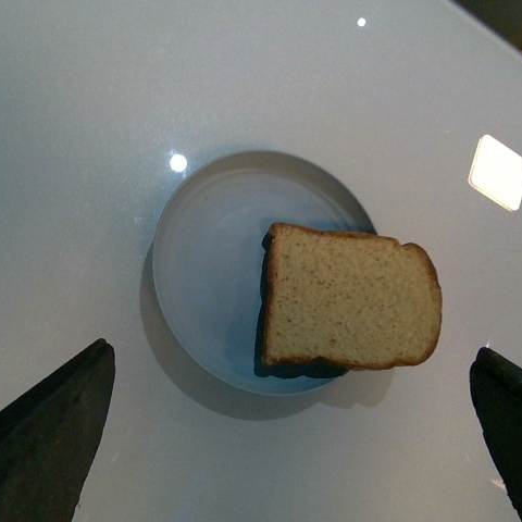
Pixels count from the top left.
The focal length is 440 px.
Is a plate visible? -> yes
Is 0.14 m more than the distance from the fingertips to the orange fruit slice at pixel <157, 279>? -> no orange fruit slice in this image
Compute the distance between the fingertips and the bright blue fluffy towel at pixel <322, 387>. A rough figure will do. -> no bright blue fluffy towel in this image
